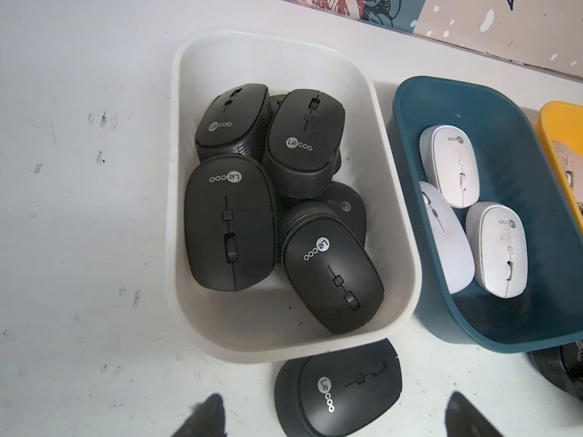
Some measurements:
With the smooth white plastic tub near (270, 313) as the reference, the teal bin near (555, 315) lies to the right in the picture.
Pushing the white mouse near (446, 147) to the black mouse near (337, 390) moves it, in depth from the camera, closer
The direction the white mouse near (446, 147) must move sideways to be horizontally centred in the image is left.
